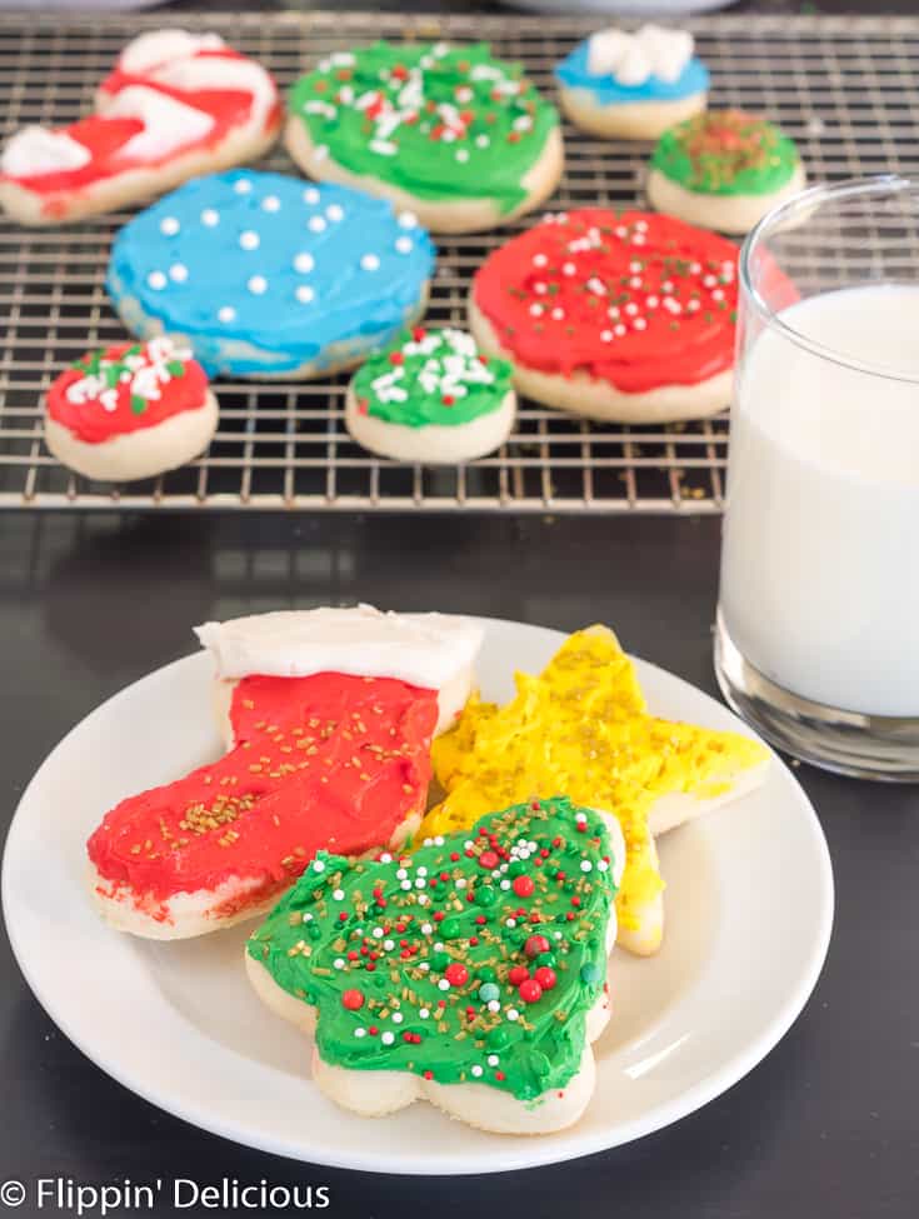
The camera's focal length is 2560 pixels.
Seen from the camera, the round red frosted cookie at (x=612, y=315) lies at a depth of 0.662 m.
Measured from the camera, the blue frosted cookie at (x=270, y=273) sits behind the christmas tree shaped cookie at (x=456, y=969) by 0.216 m.
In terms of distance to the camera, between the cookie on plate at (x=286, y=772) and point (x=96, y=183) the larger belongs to point (x=96, y=183).
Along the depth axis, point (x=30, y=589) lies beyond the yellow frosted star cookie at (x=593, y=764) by 0.094 m.
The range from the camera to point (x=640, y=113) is 0.758 m.
